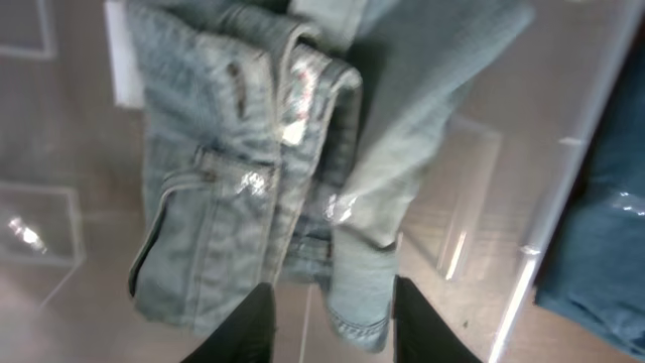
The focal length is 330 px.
The denim seen at (592, 281) lies ahead of the gripper tips, along the gripper axis, by 14.6 centimeters.
The side offset from the fingertips to the denim seen at (592, 281) works out to 23.2 centimeters to the right.
